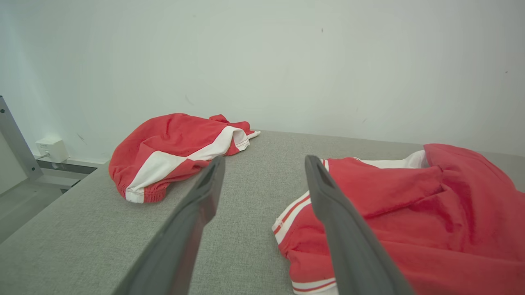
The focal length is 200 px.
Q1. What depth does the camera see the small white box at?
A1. 29.1 inches

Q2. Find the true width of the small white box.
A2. 3.0 inches

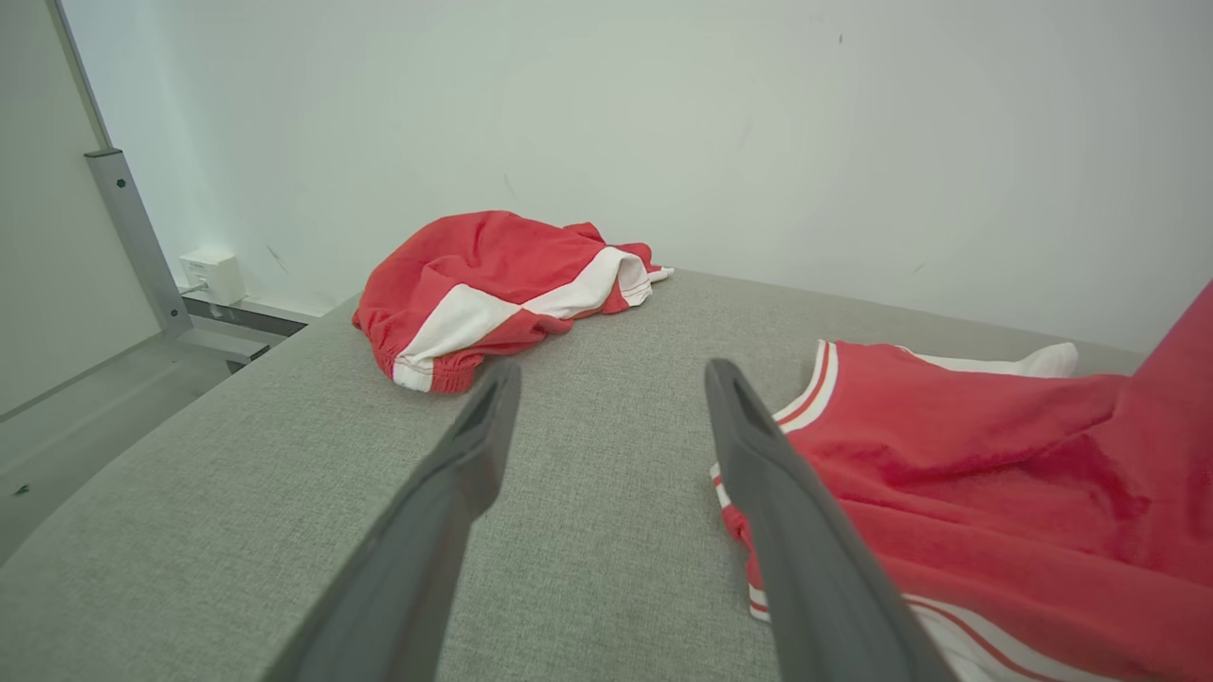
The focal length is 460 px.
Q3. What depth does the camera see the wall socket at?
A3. 31.8 inches

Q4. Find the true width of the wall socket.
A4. 3.7 inches

